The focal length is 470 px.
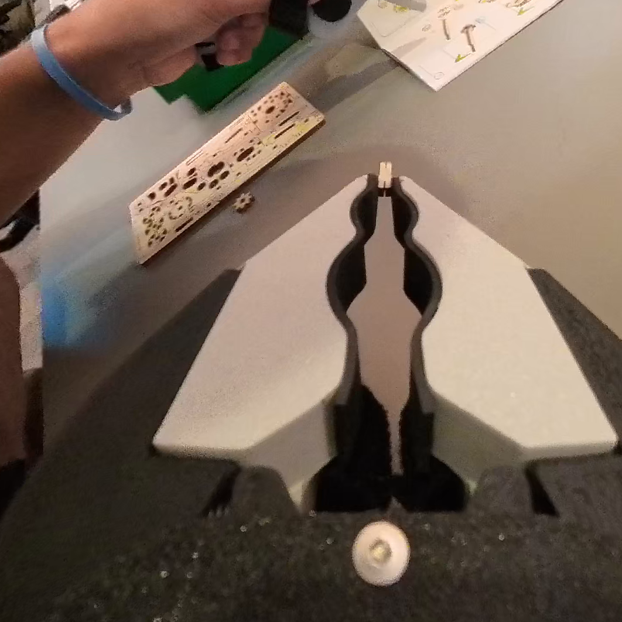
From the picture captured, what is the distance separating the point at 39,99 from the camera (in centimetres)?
29.8

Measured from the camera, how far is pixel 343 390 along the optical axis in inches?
2.96

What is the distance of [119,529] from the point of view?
0.214 ft

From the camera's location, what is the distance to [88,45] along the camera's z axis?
28.2 cm

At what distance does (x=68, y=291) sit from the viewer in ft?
1.296

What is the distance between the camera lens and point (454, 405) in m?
0.070

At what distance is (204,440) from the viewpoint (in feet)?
0.237

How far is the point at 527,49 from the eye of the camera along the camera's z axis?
0.247 meters

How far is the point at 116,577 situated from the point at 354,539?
2.4 centimetres

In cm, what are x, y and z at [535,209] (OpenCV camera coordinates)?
(10.3, -4.6, 19.7)

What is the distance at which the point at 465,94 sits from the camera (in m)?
0.257

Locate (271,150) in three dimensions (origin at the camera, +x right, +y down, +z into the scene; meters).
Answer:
(-0.026, -0.119, 0.336)

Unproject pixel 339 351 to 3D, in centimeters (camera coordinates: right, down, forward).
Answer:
(0.6, 0.6, 8.0)

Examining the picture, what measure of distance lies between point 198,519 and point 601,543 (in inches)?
1.80
